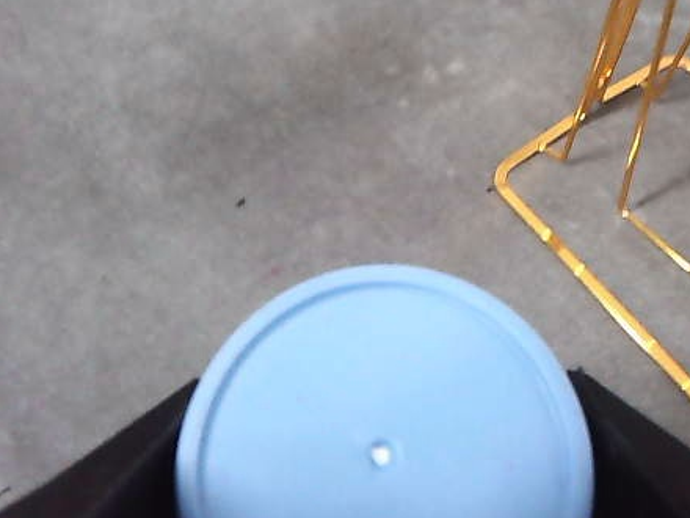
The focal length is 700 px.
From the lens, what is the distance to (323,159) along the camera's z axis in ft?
1.170

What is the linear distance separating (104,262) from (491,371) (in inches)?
11.04

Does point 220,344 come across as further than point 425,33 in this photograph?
No

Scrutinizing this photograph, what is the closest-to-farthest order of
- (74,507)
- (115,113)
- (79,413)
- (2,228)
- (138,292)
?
1. (74,507)
2. (79,413)
3. (138,292)
4. (2,228)
5. (115,113)

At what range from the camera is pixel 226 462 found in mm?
97

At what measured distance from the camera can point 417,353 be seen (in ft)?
0.330

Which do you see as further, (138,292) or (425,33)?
(425,33)

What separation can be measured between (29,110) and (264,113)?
13.0cm

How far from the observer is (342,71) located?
381 millimetres

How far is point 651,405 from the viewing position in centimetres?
28.3

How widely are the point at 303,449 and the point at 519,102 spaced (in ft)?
0.979

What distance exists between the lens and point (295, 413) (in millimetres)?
99

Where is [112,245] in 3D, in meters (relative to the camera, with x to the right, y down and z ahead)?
(-0.112, -0.007, 0.348)

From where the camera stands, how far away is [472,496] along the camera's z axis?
0.301 feet

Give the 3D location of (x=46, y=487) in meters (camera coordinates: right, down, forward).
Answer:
(-0.036, 0.028, 0.089)

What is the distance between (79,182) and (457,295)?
1.006 ft

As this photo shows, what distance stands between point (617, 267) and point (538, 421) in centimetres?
23.7

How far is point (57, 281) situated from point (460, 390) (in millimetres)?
287

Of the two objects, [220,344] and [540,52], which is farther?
[540,52]

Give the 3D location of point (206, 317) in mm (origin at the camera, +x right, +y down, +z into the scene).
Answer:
(-62, 26, 325)

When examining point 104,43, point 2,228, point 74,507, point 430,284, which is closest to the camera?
point 74,507

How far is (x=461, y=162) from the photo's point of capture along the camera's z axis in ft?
1.135

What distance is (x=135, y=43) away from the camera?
408mm
